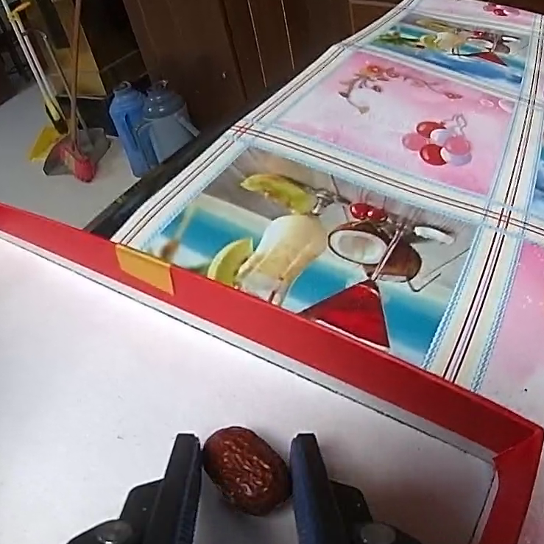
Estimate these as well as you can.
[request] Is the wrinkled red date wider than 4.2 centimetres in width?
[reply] No
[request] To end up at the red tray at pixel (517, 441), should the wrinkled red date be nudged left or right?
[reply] right
